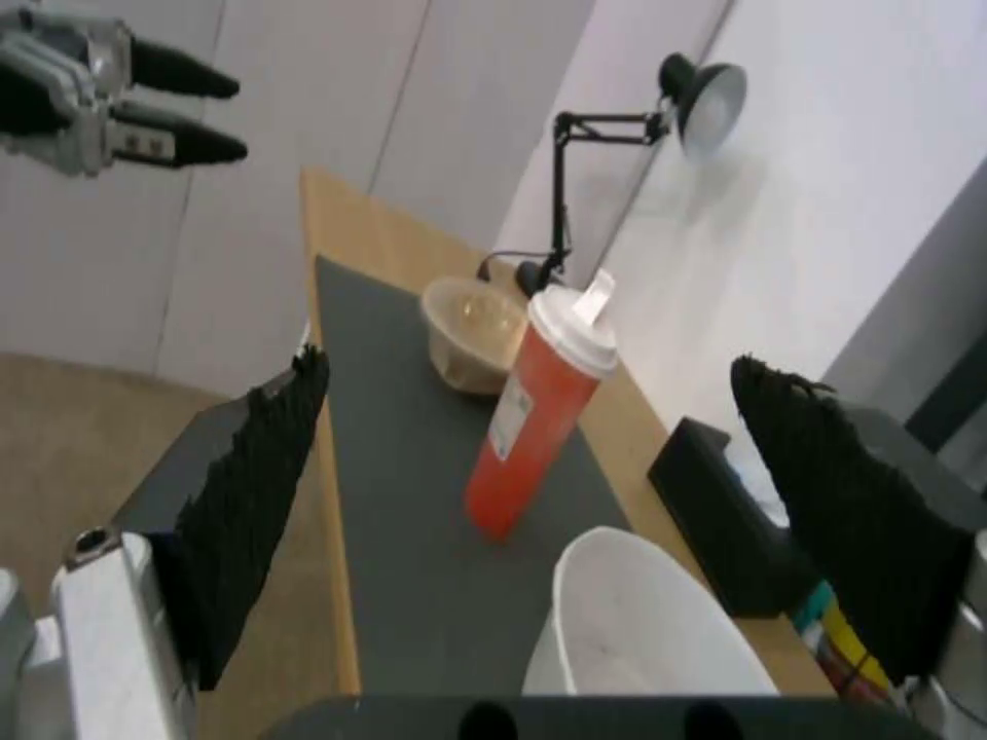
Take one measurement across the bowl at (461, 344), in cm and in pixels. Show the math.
True size ≈ 14.4 cm
Opposite edges: (448, 383), (484, 283)
Size in the image = √((484 − 448)² + (383 − 283)²) = 106 px
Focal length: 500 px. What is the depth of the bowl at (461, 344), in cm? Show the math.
Distance from the camera = focal length × true size ÷ size in the image = 500 × 14.4 ÷ 106 = 67.9 cm
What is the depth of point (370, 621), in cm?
38.3
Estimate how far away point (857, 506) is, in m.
0.088
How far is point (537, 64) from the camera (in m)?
1.334
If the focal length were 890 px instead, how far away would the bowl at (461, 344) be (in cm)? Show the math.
Distance from the camera = focal length × true size ÷ size in the image = 890 × 14.4 ÷ 106 = 120.9 cm
